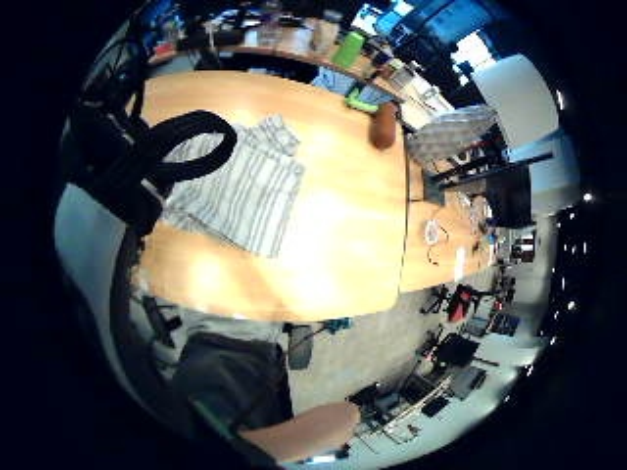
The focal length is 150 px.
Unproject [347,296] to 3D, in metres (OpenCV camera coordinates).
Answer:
(0.093, 0.248, 0.413)

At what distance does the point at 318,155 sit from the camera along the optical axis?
0.425 m

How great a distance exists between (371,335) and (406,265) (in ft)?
4.255

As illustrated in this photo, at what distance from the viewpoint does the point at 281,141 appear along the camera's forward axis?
1.237 ft

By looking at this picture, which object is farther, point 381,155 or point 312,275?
point 381,155

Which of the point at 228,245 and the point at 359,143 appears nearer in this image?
the point at 228,245

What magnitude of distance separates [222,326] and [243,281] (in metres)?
0.272

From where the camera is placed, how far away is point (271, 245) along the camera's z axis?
345 mm

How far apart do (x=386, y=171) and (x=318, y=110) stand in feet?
1.052

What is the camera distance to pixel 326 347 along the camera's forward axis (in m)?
1.119

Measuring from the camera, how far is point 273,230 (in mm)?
349

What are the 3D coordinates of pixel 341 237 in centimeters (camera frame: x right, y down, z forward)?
(7.1, 6.8, 42.3)

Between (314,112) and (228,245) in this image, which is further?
(314,112)

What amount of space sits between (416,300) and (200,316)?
84.18 inches

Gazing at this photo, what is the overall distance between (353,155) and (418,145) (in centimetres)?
34.5

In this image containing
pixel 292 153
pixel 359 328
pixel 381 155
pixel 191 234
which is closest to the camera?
pixel 191 234

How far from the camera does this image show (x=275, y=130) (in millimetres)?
374

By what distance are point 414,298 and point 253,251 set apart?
2032 millimetres

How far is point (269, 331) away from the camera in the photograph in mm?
468

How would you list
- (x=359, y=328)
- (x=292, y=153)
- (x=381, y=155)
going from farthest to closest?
(x=359, y=328), (x=381, y=155), (x=292, y=153)

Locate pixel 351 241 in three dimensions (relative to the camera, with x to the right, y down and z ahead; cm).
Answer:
(10.2, 8.1, 43.2)

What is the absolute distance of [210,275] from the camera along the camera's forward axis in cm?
30.1

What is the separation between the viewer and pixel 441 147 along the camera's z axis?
453 millimetres
